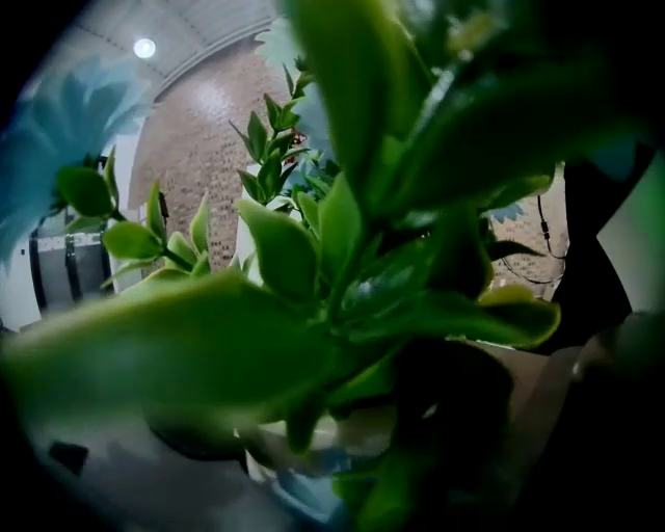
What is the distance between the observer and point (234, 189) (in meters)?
1.628

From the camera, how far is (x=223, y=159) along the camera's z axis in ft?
5.172

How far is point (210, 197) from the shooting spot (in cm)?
166.6

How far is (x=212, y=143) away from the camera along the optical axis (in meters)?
1.548

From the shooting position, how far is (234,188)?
162.6cm

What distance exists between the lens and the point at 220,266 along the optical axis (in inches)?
70.30
